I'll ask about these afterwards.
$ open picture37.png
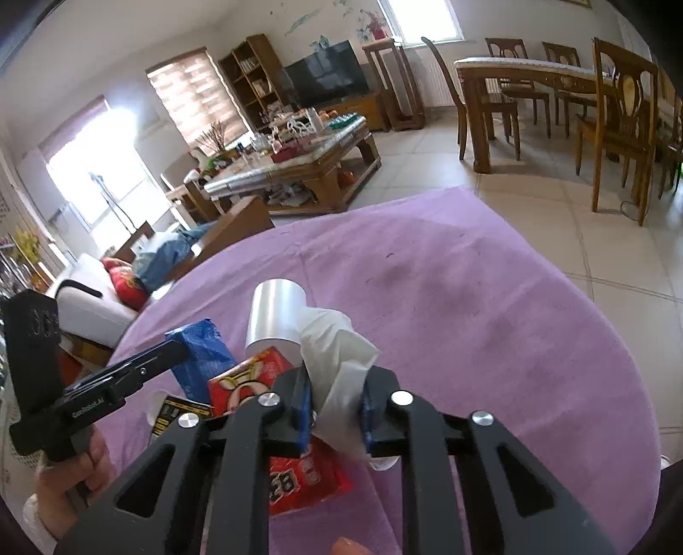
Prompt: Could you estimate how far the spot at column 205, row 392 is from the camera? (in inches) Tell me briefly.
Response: Approximately 6.2 inches.

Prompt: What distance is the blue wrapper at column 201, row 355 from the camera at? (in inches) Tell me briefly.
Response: About 6.3 inches.

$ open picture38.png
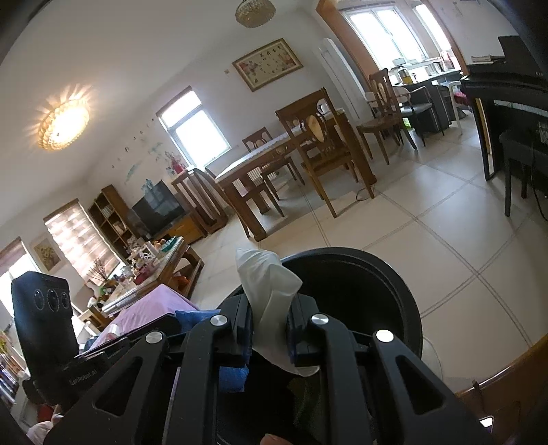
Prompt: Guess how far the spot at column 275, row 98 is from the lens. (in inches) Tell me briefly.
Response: Close to 108.2 inches.

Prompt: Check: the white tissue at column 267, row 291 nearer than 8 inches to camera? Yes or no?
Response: Yes

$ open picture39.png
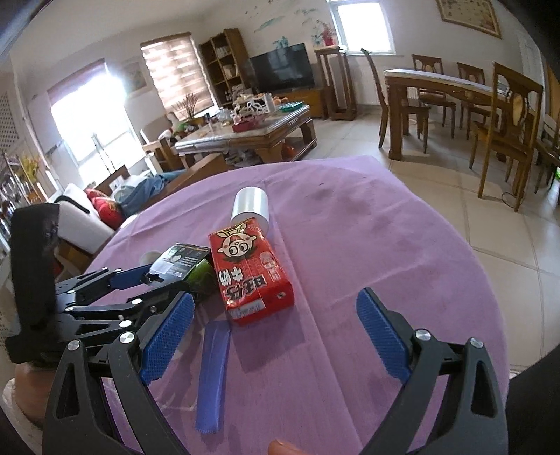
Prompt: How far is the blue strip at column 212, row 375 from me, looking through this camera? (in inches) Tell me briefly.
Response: 5.0 inches, roughly.

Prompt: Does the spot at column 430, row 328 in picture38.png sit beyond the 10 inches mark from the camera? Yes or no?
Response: Yes

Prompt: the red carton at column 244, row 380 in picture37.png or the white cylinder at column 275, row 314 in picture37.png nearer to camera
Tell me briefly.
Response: Looks like the red carton.

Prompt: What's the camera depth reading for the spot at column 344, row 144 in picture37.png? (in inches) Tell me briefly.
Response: Estimated at 61.9 inches.

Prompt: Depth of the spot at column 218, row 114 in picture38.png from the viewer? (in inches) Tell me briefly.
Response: 113.3 inches, roughly.

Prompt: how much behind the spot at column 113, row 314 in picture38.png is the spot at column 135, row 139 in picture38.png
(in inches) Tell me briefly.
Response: Looks like 41.7 inches.

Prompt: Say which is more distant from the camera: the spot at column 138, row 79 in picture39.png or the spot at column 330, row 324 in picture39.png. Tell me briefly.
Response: The spot at column 138, row 79 in picture39.png is further away.

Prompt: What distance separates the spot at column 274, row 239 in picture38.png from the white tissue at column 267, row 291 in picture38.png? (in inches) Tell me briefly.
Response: roughly 73.5 inches

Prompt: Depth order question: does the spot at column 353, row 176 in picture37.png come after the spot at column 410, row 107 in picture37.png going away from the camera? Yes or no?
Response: No

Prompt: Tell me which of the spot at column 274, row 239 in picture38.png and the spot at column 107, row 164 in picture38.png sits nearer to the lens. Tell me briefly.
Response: That would be the spot at column 274, row 239 in picture38.png.

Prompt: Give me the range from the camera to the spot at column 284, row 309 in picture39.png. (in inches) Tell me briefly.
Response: The camera is 6.1 inches from the spot at column 284, row 309 in picture39.png.

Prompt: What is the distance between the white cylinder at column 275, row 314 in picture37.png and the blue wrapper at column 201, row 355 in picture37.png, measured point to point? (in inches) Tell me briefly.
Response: Just about 2.6 inches.

